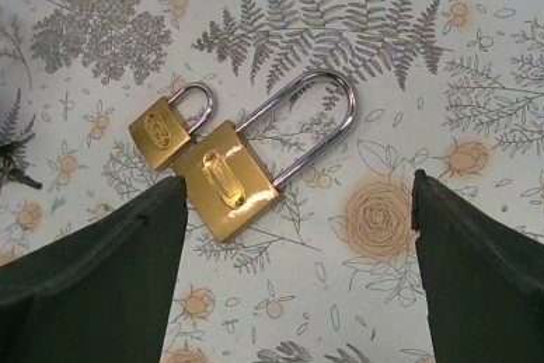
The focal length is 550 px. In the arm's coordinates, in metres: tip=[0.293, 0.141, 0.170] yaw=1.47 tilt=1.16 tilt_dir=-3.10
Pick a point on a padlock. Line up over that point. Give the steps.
Padlock: at (160, 138)
Going straight down, the gripper lands at: (394, 227)
Offset right in the picture ≈ -0.138 m
Offset up in the picture ≈ 0.055 m
Picture right, in the arm's axes = (cos(yaw), sin(yaw)) = (cos(1.47), sin(1.47)) = (0.101, 0.995)
Picture up, in the arm's axes = (-sin(yaw), cos(yaw)) = (-0.995, 0.101)
Move = offset right × picture right + offset up × picture up = -0.138 × (0.101, 0.995) + 0.055 × (-0.995, 0.101) = (-0.069, -0.132) m
Target = tip + move = (0.293, 0.141) + (-0.069, -0.132) = (0.224, 0.009) m
Length of the move = √((-0.069)² + (-0.132)²) = 0.149 m
Lined up before the move (within 0.02 m)? 0.149 ≥ 0.02, so no
